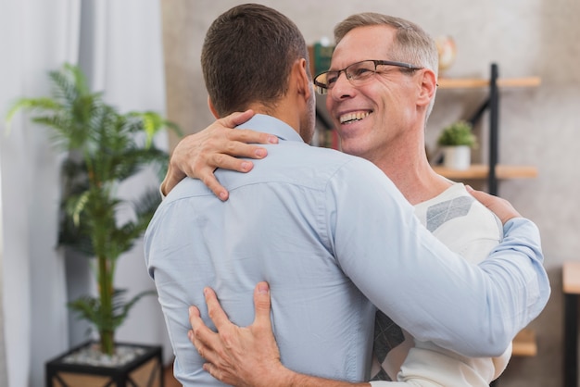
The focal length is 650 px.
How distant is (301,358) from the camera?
3.26 feet

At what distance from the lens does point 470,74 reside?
368cm

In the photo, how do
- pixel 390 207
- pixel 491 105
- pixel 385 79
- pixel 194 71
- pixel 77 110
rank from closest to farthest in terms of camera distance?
pixel 390 207
pixel 385 79
pixel 77 110
pixel 491 105
pixel 194 71

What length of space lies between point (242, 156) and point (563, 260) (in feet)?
10.2

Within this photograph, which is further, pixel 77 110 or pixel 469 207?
pixel 77 110

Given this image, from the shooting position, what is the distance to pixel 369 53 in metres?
1.29

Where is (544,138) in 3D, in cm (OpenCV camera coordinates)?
(141, -31, 361)

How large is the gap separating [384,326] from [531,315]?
0.25 meters

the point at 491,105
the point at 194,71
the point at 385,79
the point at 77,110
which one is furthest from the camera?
the point at 194,71

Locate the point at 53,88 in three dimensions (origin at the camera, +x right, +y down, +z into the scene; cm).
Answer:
(-103, -46, 284)

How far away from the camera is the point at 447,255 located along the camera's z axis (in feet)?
3.02

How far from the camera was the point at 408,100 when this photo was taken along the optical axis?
4.33 feet

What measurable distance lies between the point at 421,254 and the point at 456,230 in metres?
0.26

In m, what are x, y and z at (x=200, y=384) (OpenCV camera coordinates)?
(-0.15, 0.32, 1.09)

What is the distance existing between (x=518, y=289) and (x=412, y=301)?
18 centimetres

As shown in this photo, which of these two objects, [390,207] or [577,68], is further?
[577,68]

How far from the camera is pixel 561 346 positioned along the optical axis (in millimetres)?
3697

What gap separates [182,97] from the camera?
13.5ft

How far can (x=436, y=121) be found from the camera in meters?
3.74

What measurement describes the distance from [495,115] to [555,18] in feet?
2.19

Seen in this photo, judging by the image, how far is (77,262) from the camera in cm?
318

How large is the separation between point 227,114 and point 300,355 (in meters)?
0.41

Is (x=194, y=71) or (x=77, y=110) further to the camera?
(x=194, y=71)
